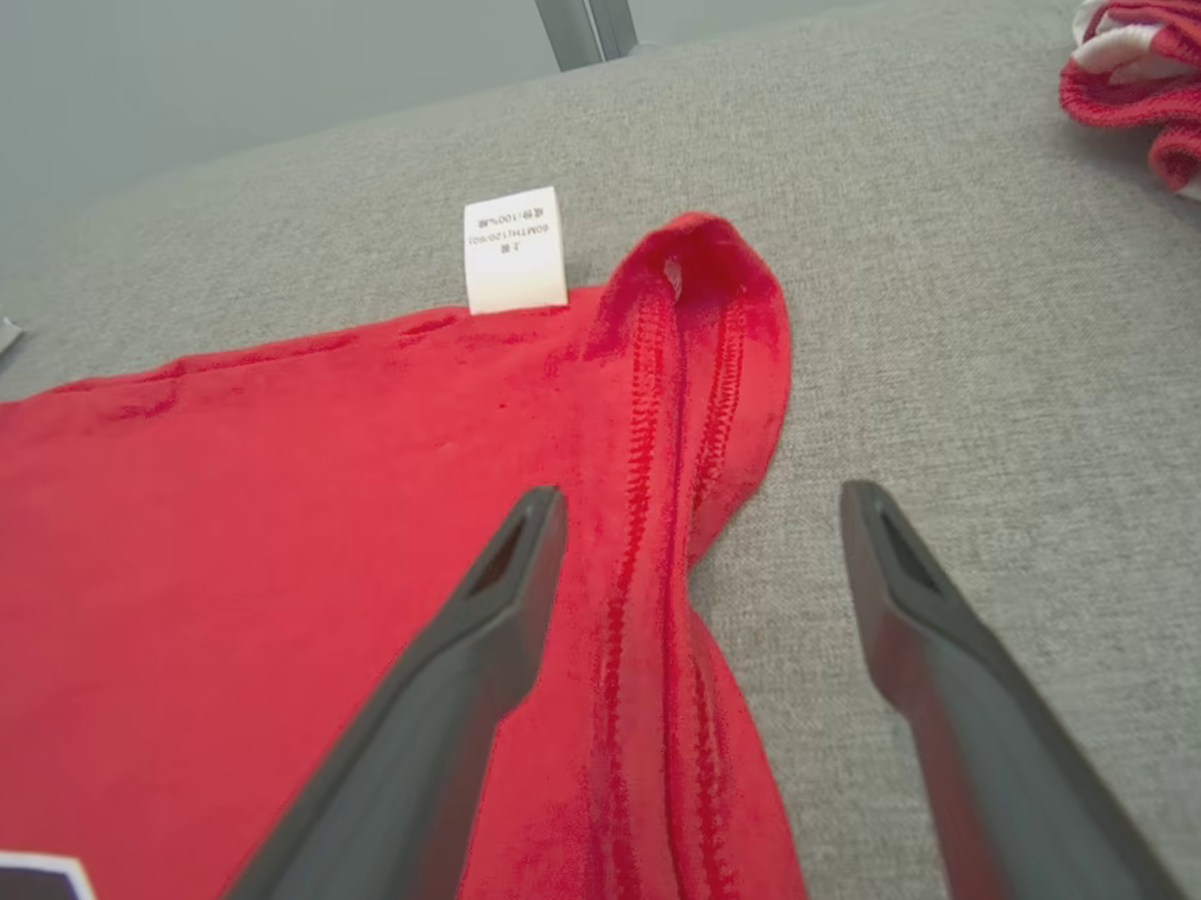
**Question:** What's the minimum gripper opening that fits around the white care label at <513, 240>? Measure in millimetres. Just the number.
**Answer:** 26

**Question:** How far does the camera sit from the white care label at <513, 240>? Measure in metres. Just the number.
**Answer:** 0.183

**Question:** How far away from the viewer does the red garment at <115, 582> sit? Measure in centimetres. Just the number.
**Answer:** 16.8

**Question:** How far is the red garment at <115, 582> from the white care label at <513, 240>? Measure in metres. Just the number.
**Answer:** 0.132

